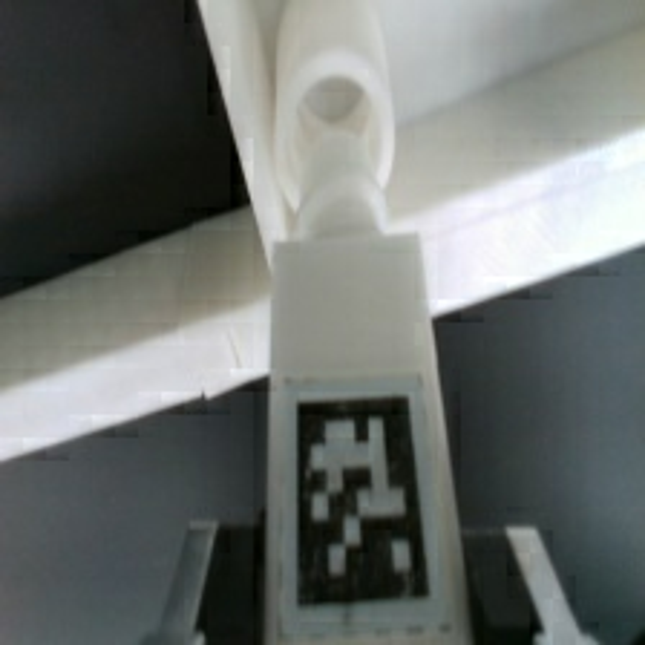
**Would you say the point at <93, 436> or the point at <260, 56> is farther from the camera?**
point at <93, 436>

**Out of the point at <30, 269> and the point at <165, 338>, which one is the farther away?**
point at <30, 269>

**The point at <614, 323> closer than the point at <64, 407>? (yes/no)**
no

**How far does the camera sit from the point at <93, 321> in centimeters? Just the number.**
16.3

